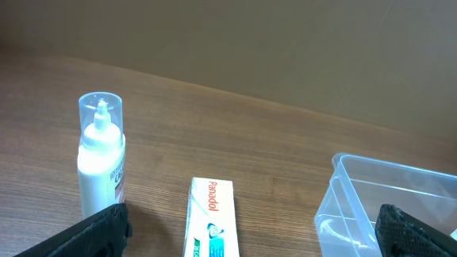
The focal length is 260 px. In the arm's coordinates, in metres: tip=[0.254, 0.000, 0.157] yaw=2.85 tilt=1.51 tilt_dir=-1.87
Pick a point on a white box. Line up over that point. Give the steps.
White box: pixel (210, 247)
Where the gripper would land: below the image
Error right in the image ≈ -0.004 m
Error up in the image ≈ 0.084 m
Image right, in the arm's axes = (cos(yaw), sin(yaw)) = (cos(2.85), sin(2.85)) = (-0.958, 0.287)
Image up, in the arm's axes = (-sin(yaw), cos(yaw)) = (-0.287, -0.958)
Move = error right · image right + error up · image up = -0.004 · (-0.958, 0.287) + 0.084 · (-0.287, -0.958) = (-0.020, -0.082) m
New position = tip + move = (0.254, 0.000) + (-0.020, -0.082) = (0.234, -0.082) m
Distance to move = √((-0.020)² + (-0.082)²) = 0.084 m
Lined up to begin with (within 0.02 m)? 0.084 ≥ 0.02, so no
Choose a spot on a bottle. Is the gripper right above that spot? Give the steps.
Bottle: pixel (101, 152)
Where the gripper would land: below the image
Error right in the image ≈ -0.105 m
Error up in the image ≈ 0.095 m
Image right, in the arm's axes = (cos(yaw), sin(yaw)) = (cos(2.85), sin(2.85)) = (-0.958, 0.287)
Image up, in the arm's axes = (-sin(yaw), cos(yaw)) = (-0.287, -0.958)
Move = error right · image right + error up · image up = -0.105 · (-0.958, 0.287) + 0.095 · (-0.287, -0.958) = (0.073, -0.121) m
New position = tip + move = (0.254, 0.000) + (0.073, -0.121) = (0.327, -0.121) m
Distance to move = √(0.073² + (-0.121)²) = 0.141 m
Lined up (within 0.02 m)? 0.141 ≥ 0.02, so no
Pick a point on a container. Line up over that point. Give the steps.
Container: pixel (436, 196)
Where the gripper would land: below the image
Error right in the image ≈ 0.268 m
Error up in the image ≈ 0.176 m
Image right, in the arm's axes = (cos(yaw), sin(yaw)) = (cos(2.85), sin(2.85)) = (-0.958, 0.287)
Image up, in the arm's axes = (-sin(yaw), cos(yaw)) = (-0.287, -0.958)
Move = error right · image right + error up · image up = 0.268 · (-0.958, 0.287) + 0.176 · (-0.287, -0.958) = (-0.307, -0.092) m
New position = tip + move = (0.254, 0.000) + (-0.307, -0.092) = (-0.053, -0.092) m
Distance to move = √((-0.307)² + (-0.092)²) = 0.320 m
Lined up to begin with (within 0.02 m)? 0.320 ≥ 0.02, so no
